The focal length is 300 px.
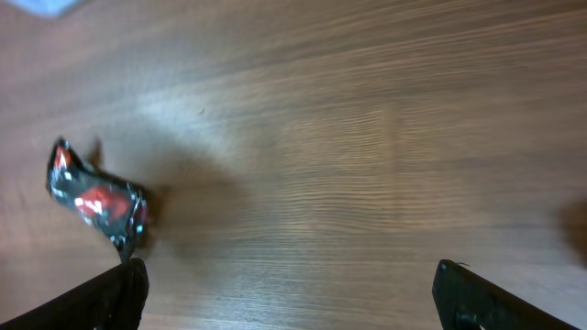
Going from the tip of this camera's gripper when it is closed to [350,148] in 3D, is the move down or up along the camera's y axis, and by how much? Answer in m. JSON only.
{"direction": "up", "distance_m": 0.047}

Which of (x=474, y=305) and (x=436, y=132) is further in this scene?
(x=436, y=132)

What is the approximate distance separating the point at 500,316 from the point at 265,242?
222 millimetres

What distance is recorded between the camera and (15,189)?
369 millimetres

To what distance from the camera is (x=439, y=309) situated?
9.2 cm

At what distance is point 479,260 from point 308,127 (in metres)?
0.167

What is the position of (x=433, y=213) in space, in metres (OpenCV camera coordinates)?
(0.110, 0.038, 0.229)

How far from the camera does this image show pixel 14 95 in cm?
35.5

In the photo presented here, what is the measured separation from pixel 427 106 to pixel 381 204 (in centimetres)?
8.4

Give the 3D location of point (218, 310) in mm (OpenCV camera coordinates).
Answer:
(-72, 145, 295)

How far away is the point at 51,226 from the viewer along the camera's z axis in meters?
0.355

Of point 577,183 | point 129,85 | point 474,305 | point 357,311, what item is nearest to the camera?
point 474,305

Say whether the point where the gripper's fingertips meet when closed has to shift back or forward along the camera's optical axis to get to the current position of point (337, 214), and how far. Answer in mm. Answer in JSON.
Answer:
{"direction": "forward", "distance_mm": 156}

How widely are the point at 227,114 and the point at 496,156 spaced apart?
0.218 meters

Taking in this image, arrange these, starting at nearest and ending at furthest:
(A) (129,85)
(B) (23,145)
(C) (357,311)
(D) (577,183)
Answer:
(D) (577,183) < (C) (357,311) < (A) (129,85) < (B) (23,145)

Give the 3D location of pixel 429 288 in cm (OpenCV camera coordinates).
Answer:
(11.0, 9.8, 23.4)

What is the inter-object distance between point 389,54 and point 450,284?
18.8 cm

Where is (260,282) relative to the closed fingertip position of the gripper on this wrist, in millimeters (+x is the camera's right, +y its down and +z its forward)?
(-29, 76, 183)

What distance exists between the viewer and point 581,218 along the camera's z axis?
0.660 ft

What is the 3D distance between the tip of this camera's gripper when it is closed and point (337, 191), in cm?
16.0

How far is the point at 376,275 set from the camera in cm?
24.6

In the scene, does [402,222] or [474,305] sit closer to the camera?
[474,305]

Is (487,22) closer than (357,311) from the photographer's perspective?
Yes

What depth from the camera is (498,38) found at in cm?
20.6

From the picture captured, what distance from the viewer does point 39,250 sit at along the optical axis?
365 mm

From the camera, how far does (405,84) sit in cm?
22.6

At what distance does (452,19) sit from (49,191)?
0.420 m
